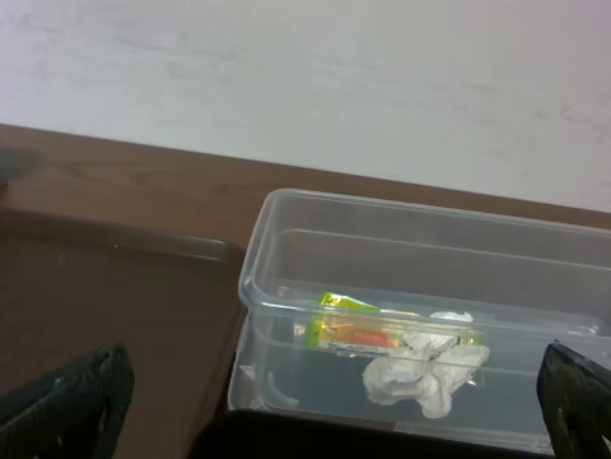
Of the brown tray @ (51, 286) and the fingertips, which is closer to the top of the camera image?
The brown tray @ (51, 286)
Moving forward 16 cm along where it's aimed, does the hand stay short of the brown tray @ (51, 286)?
Yes
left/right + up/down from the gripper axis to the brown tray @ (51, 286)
Left by 22.7 cm and down by 11.0 cm
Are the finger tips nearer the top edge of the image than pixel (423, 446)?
Yes
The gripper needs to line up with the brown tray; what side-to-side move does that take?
Left by 22.7 cm
